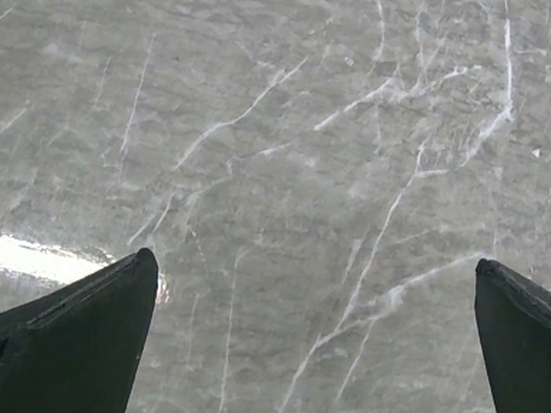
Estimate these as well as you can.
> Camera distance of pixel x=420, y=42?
About 44.9 centimeters
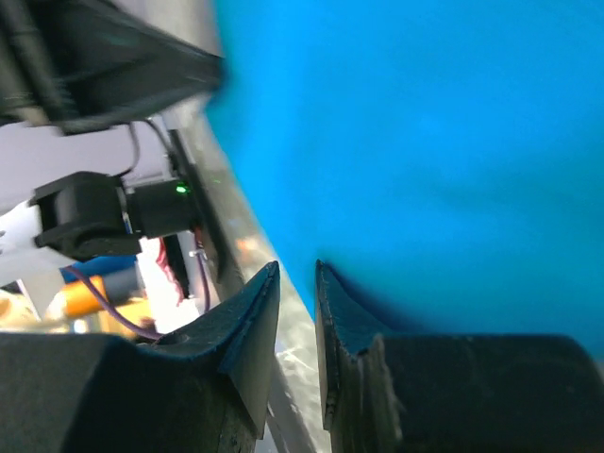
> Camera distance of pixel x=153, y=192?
About 40.4 centimeters
